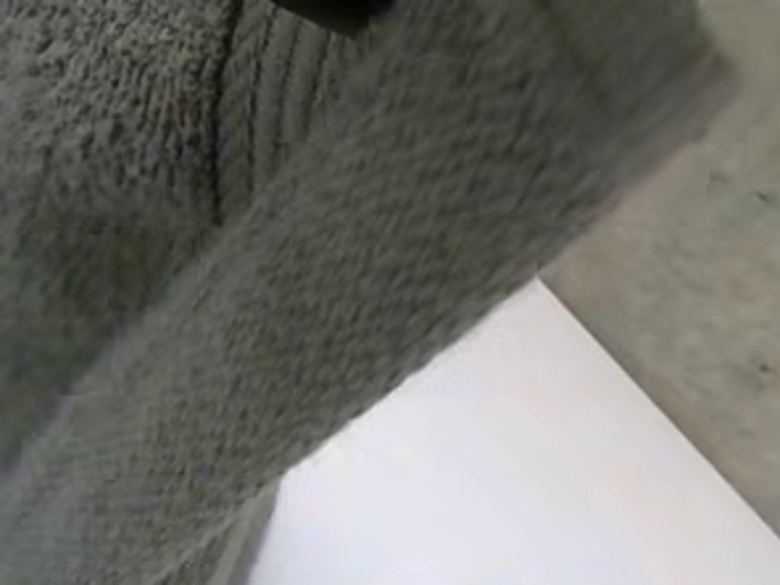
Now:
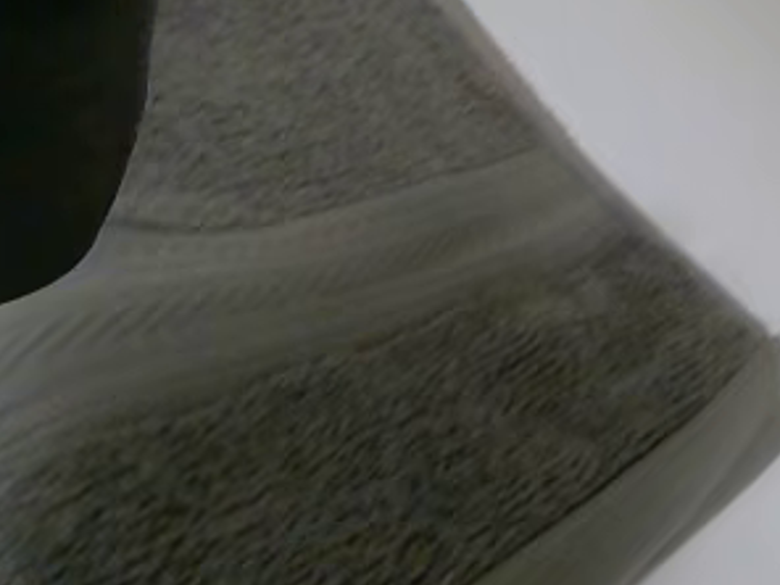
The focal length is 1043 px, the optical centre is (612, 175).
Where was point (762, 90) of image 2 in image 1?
[603, 530]
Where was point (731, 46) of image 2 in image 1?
[578, 485]
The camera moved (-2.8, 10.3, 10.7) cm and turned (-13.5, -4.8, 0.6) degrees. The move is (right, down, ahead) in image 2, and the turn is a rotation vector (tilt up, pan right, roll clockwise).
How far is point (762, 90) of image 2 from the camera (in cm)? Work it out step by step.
Same point in image 1: (603, 530)
Lens distortion: small
With the camera's turn undone = (603, 530) rotated by (13.5, 4.8, -0.6) degrees = (692, 272)
Parallax in y = 272 - 90 = 182 px
Pixels from centre = 272 - 175 = 97 px
Depth = (focal length × move down - pixels from centre × move ahead) / parallax = (1043 × 10.3 - 97 × 10.7) / 182 = (10742.9 - 1037.9) / 182 = 9705 / 182 = 53.3 cm
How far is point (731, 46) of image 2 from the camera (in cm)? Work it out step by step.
Same point in image 1: (578, 485)
Lens distortion: small
With the camera's turn undone = (578, 485) rotated by (13.5, 4.8, -0.6) degrees = (667, 231)
Parallax in y = 231 - 46 = 185 px
Pixels from centre = 231 - 175 = 56 px
Depth = (focal length × move down - pixels from centre × move ahead) / parallax = (1043 × 10.3 - 56 × 10.7) / 185 = (10742.9 - 599.2) / 185 = 10143.7 / 185 = 54.8 cm
